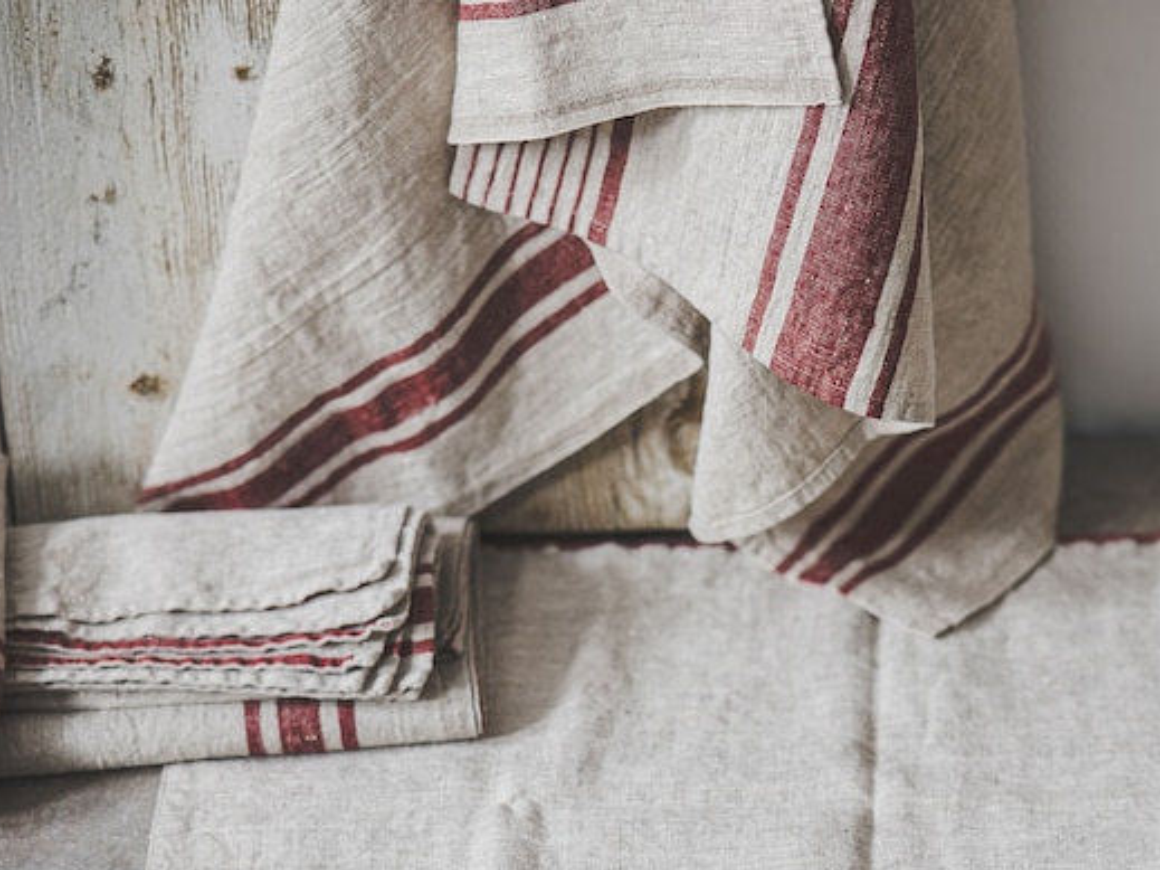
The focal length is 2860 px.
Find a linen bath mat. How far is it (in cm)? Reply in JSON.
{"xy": [928, 855], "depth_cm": 136.5}
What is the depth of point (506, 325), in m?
1.459
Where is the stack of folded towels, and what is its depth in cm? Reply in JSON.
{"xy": [222, 604], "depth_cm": 139.5}
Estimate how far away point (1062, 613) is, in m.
1.491
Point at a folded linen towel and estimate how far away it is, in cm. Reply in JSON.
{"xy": [260, 716], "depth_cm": 140.5}
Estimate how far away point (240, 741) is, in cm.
140.8
